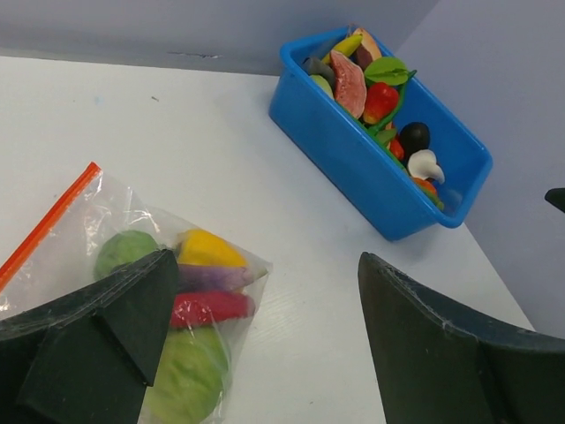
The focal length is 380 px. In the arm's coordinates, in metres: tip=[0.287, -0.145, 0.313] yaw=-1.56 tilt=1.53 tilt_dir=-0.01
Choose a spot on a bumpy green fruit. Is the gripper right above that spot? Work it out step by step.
Bumpy green fruit: at (131, 245)
Going straight down, the gripper lands at: (133, 398)
Offset right in the picture ~ -0.042 m
Offset up in the picture ~ 0.129 m
Picture right, in the arm's axes = (cos(yaw), sin(yaw)) = (cos(-1.56), sin(-1.56)) = (0.011, -1.000)
Picture up, in the arm's axes = (-sin(yaw), cos(yaw)) = (1.000, 0.011)
Move = offset right * picture right + offset up * picture up = -0.042 * (0.011, -1.000) + 0.129 * (1.000, 0.011) = (0.129, 0.043) m
Goal = tip + move = (0.287, -0.145) + (0.129, 0.043) = (0.416, -0.102) m
Length of the move = sqrt(0.129**2 + 0.043**2) = 0.136 m
Lined up (within 0.02 m)? 0.136 >= 0.02, so no
